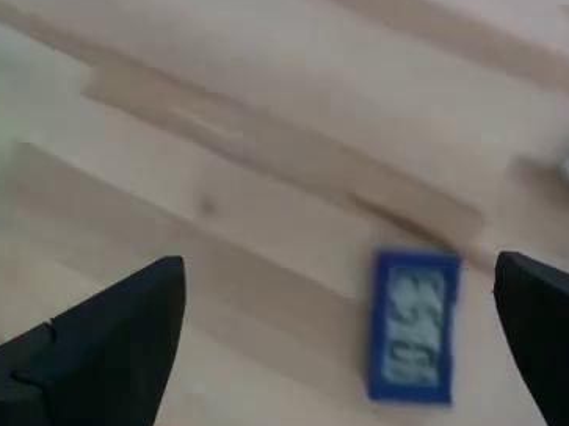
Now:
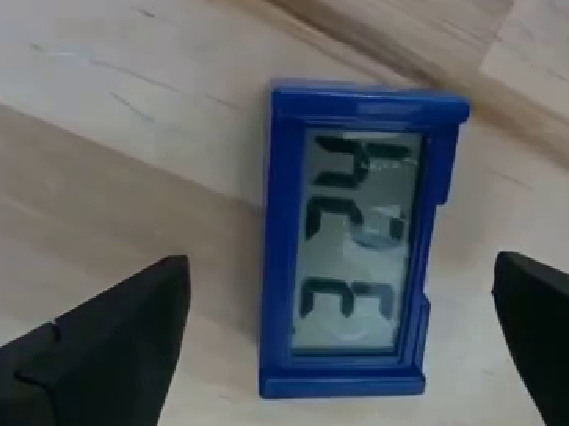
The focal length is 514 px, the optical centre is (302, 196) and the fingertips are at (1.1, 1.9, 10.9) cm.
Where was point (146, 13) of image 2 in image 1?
[324, 218]
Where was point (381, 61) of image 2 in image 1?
[424, 238]
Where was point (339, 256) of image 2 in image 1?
[405, 327]
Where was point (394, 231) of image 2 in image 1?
[433, 320]
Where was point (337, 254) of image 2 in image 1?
[404, 326]
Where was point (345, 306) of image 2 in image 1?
[410, 351]
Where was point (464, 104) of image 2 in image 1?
[460, 257]
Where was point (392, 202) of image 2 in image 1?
[431, 305]
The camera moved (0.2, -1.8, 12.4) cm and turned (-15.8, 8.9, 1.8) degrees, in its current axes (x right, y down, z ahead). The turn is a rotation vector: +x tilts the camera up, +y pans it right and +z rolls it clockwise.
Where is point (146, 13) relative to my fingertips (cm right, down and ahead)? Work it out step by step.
Match in image 1: (324, 218)
Lens distortion: small
With the camera's turn undone = (324, 218) rotated by (15.8, -8.9, -1.8) degrees = (241, 74)
Shift in x = 241 - 146 = 95 px
Pixels from centre = 241 - 302 = -61 px
Depth = (focal length * move right - pixels from centre * move ahead) / shift = (514 * 0.2 - (-61) * 12.4) / 95 = (102.8 - (-756.4)) / 95 = 859.2 / 95 = 9.0 cm
Right of the camera = (x - centre x) * depth / focal length = (146 - 302) * 9.0 / 514 = -2.7 cm
Down from the camera = (y - centre y) * depth / focal length = (13 - 196) * 9.0 / 514 = -3.2 cm
From the fingertips = (right, down, depth) - fingertips = (-2.7, -3.2, 9.0) - (1.1, 1.9, 10.9) = (-3.8, -5.1, -1.9) cm
Between the fingers? no
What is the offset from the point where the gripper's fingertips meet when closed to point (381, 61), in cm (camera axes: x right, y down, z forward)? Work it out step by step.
Match in image 1: (424, 238)
Lens distortion: small
With the camera's turn undone = (424, 238) rotated by (15.8, -8.9, -1.8) degrees = (342, 93)
Shift in x = 342 - 381 = -39 px
Pixels from centre = 342 - 302 = 40 px
Depth = (focal length * move right - pixels from centre * move ahead) / shift = (514 * 0.2 - 40 * 12.4) / (-39) = (102.8 - 496) / (-39) = -393.2 / (-39) = 10.1 cm
Right of the camera = (x - centre x) * depth / focal length = (381 - 302) * 10.1 / 514 = 1.6 cm
Down from the camera = (y - centre y) * depth / focal length = (61 - 196) * 10.1 / 514 = -2.7 cm
From the fingertips = (right, down, depth) - fingertips = (1.6, -2.7, 10.1) - (1.1, 1.9, 10.9) = (0.5, -4.6, -0.8) cm
Between the fingers? no
